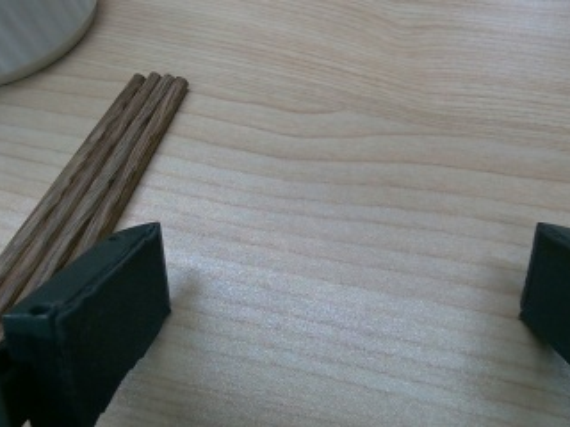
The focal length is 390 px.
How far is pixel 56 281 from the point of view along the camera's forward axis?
0.06 metres

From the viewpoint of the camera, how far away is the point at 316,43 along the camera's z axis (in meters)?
0.14

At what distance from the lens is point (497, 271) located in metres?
0.10

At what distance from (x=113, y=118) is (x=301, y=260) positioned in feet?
0.25

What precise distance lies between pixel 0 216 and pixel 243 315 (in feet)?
0.25

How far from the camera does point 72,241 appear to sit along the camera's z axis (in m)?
0.10

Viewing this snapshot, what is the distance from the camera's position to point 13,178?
0.12 m

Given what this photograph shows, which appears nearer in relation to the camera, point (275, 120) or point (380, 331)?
point (380, 331)

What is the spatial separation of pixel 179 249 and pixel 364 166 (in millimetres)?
59

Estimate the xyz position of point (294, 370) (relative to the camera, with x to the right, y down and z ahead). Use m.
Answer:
(0.002, 0.037, 0.091)

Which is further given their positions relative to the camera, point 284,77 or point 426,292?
point 284,77

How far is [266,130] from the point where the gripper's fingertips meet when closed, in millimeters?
42

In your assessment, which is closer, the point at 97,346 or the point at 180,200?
the point at 97,346

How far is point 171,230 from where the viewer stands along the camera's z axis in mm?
110

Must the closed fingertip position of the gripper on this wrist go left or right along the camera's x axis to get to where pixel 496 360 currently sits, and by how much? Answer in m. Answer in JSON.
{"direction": "right", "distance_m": 0.034}

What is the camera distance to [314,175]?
116mm

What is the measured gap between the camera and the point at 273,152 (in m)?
0.12

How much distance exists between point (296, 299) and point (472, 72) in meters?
0.10

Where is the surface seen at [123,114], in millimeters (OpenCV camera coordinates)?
(-51, -31, 126)

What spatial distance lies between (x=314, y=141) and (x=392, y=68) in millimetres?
43

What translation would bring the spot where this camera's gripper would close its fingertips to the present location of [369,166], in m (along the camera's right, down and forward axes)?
(0.009, -0.021, 0.005)

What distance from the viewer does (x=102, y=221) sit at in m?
0.11

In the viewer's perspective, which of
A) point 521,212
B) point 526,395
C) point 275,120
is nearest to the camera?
point 526,395

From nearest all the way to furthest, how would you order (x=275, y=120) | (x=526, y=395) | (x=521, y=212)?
1. (x=526, y=395)
2. (x=521, y=212)
3. (x=275, y=120)

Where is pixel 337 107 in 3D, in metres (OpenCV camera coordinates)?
(0.018, -0.035, 0.127)

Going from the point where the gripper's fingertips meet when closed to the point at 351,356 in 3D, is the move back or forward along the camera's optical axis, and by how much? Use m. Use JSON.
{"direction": "back", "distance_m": 0.020}
